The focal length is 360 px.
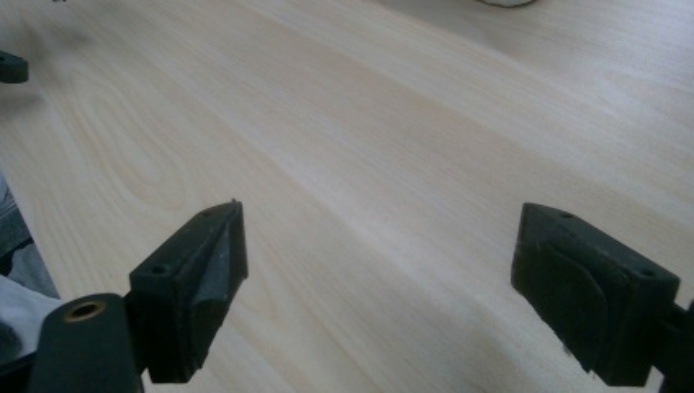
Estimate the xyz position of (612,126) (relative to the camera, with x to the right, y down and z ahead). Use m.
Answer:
(0.121, -0.032, 0.161)

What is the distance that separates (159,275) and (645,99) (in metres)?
0.210

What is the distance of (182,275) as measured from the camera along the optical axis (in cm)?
6.4

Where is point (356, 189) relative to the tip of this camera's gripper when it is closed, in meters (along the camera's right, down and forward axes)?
(-0.004, -0.010, 0.053)

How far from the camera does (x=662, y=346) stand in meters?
0.064

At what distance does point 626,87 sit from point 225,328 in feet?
0.700

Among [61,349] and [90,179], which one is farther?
[90,179]

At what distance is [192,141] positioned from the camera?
0.653 feet

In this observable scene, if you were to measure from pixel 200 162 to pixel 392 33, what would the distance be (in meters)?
0.138

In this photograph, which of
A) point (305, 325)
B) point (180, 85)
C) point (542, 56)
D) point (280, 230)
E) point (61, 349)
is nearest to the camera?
point (61, 349)

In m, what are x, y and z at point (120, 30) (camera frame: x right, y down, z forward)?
(-0.178, -0.131, 0.278)

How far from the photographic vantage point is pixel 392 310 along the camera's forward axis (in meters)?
0.135

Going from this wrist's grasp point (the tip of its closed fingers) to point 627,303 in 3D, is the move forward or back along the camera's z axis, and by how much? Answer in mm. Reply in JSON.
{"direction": "back", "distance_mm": 48}

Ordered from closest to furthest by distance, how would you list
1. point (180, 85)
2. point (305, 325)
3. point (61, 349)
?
point (61, 349), point (305, 325), point (180, 85)

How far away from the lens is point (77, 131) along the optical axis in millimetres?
221

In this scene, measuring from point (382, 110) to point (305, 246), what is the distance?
8.3cm

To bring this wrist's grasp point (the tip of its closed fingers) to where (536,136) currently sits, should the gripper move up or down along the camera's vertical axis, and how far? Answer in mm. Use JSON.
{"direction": "up", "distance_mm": 34}

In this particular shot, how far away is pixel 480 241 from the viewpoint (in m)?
0.143

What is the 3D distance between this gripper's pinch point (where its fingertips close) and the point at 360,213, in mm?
46

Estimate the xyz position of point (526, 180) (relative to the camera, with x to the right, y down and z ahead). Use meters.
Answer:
(0.078, -0.007, 0.154)

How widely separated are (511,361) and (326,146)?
12.1 cm

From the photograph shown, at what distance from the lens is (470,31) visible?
0.209 m

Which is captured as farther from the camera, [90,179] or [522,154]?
[90,179]

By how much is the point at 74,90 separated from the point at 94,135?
57 mm

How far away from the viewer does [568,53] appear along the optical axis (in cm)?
18.8

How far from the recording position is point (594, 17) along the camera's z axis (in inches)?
7.82

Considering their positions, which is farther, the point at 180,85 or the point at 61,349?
the point at 180,85
